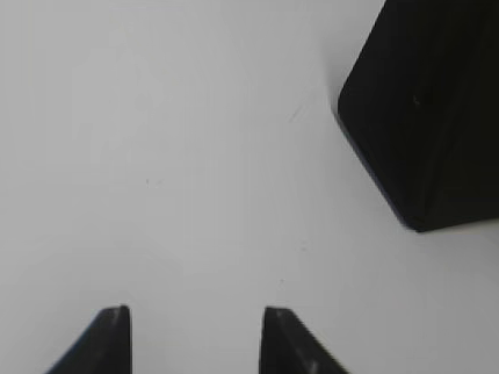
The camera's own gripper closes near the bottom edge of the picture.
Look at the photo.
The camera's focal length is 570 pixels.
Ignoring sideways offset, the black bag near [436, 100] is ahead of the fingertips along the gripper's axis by 30.2 centimeters.
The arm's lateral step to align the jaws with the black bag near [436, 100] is 17.3 centimeters to the right.
